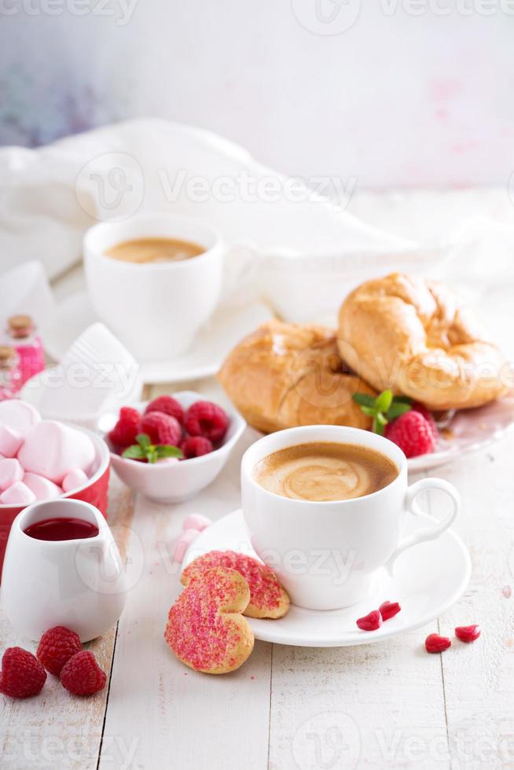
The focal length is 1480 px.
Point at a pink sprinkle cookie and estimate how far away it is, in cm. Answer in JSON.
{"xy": [254, 577], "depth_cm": 69.9}
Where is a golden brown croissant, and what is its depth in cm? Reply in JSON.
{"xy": [419, 343], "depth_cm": 86.0}
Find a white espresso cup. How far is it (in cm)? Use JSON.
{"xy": [335, 527], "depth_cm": 68.0}
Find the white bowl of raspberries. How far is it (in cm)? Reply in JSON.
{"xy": [172, 444], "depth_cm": 83.1}
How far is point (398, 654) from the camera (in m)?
0.698
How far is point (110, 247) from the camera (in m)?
1.023
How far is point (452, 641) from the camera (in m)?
0.709
